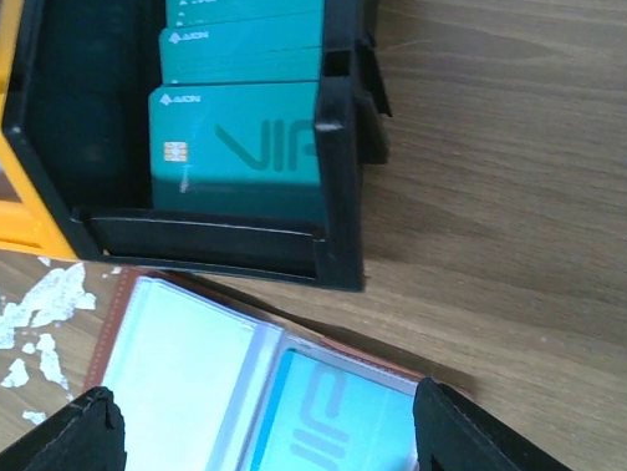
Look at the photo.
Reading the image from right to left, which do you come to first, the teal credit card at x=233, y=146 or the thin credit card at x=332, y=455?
The thin credit card
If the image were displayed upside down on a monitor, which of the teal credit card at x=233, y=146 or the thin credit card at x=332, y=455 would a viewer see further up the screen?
The thin credit card
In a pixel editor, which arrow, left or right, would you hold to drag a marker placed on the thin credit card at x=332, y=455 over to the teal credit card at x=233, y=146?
Left
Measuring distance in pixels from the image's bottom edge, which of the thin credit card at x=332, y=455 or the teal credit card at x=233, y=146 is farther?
The teal credit card
